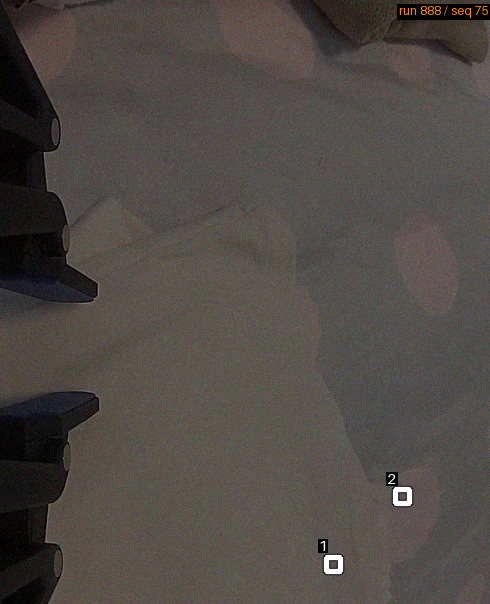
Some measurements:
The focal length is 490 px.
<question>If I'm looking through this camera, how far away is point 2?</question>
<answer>11.7 inches</answer>
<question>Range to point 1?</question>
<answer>10.1 inches</answer>
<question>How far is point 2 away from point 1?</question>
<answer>2.8 inches</answer>
